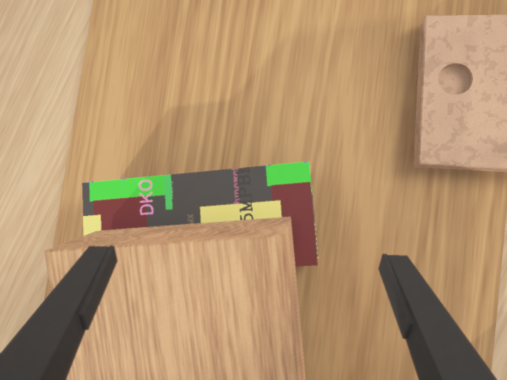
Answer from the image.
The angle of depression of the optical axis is 79 degrees.
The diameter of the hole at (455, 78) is 1.3 cm.
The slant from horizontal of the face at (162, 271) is 11 degrees.
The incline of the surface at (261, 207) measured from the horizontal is 0 degrees.
